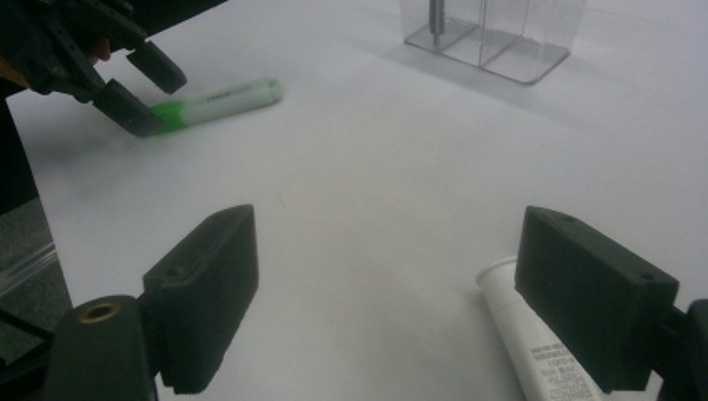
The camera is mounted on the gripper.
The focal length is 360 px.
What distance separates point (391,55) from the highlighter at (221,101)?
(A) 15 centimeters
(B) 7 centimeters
A
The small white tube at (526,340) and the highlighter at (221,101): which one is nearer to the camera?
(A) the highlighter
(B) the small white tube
B
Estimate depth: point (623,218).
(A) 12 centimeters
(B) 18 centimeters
B
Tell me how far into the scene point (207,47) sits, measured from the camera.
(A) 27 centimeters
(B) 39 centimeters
B
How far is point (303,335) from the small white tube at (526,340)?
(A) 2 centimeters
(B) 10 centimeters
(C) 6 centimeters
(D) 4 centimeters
B
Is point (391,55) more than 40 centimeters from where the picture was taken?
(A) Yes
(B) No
B
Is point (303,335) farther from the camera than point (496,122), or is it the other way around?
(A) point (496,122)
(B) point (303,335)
A
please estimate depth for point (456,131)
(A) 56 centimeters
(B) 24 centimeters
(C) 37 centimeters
B
